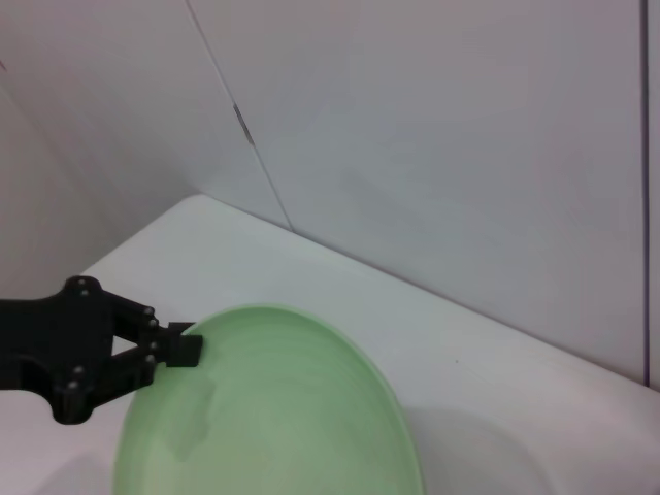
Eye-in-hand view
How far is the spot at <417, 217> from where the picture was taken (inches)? Close to 19.8 in.
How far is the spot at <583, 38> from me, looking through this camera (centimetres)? 29.6 cm.
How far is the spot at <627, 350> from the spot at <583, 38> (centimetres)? approx 23.2 cm
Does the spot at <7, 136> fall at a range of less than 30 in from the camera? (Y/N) N
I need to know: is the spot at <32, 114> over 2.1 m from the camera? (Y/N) N
